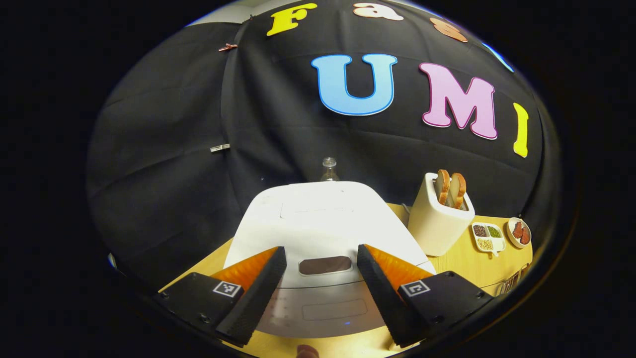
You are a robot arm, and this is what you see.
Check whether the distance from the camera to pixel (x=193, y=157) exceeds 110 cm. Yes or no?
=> No.
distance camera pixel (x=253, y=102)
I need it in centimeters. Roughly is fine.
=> 60 cm.
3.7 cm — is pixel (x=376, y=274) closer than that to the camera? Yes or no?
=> No.
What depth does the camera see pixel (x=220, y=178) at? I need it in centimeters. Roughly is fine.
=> 71 cm.
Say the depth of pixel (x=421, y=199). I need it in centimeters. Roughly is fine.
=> 34 cm.
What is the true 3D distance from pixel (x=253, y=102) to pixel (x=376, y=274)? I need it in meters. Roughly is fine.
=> 0.80 m.
